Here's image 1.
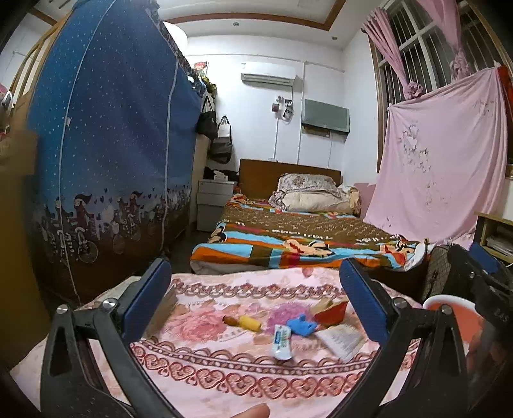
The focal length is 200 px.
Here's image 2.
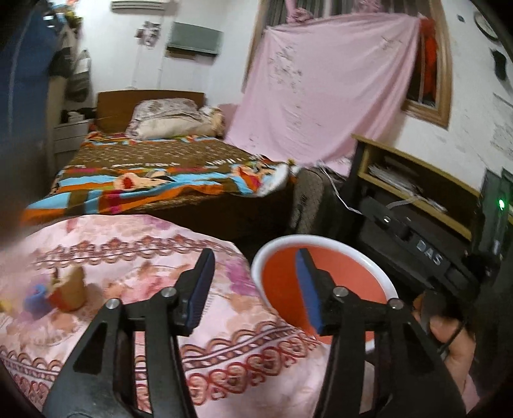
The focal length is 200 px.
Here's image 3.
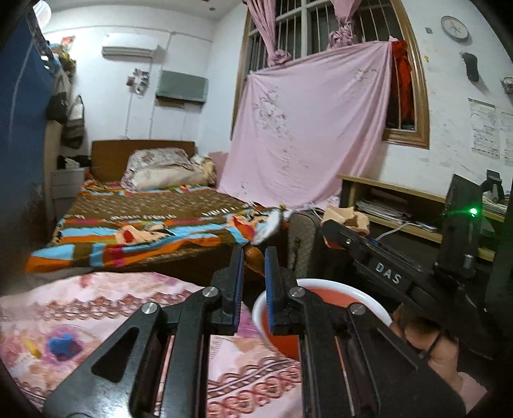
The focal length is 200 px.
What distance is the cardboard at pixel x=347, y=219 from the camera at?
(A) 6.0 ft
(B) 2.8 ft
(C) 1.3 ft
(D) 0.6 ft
D
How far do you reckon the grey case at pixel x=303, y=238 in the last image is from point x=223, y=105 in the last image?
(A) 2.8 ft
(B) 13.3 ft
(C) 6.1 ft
C
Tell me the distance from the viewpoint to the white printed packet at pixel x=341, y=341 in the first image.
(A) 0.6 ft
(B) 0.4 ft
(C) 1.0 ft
A
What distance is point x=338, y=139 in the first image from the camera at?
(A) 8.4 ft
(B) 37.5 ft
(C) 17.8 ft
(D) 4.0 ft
A
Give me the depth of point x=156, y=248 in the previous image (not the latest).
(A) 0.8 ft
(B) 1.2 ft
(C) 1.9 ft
A
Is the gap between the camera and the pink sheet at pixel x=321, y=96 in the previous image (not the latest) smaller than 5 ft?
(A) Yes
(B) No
A
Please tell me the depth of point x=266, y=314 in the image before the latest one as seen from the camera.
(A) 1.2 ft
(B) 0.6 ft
B
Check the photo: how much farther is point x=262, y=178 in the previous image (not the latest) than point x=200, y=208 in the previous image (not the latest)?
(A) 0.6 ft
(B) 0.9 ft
A
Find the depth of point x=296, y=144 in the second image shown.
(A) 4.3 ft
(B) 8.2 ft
A
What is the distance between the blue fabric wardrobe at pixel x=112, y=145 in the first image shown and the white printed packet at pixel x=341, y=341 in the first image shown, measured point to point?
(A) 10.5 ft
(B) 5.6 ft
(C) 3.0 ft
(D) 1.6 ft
C
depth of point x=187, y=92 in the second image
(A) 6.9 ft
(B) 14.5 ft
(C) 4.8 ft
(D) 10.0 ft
A
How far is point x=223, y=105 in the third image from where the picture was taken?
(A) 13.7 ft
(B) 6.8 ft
B
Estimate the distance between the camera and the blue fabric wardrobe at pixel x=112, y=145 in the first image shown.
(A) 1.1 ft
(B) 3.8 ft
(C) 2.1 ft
C
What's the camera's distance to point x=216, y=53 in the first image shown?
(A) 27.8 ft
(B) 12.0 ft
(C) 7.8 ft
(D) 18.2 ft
C
